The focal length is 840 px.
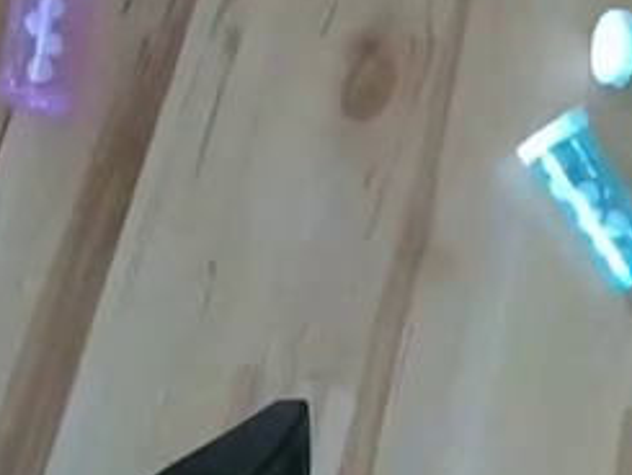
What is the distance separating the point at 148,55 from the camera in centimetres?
29.9

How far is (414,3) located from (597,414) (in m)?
0.163

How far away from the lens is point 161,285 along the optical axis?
0.280m

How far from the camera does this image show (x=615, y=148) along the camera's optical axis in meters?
0.306

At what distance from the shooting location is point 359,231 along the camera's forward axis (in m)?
0.290

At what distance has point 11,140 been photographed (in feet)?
0.945

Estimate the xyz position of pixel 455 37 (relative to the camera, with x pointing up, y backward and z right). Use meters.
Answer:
(0.074, -0.311, 0.052)

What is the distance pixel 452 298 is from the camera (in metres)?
0.287

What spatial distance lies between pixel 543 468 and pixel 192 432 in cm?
11.8

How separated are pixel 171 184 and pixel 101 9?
66 mm

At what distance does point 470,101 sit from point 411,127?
0.025 m

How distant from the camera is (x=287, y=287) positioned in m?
0.283

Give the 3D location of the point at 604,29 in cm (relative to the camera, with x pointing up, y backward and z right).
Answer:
(7.7, -30.4, 10.7)

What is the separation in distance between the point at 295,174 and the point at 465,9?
0.092 meters

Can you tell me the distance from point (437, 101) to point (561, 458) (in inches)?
5.27

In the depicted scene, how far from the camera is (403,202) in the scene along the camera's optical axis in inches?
11.56

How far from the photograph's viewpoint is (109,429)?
0.878 ft

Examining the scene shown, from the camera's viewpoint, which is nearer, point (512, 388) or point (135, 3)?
point (512, 388)

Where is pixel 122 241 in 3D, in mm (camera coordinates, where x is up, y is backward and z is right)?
(-2, -283, -61)

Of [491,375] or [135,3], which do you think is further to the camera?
[135,3]
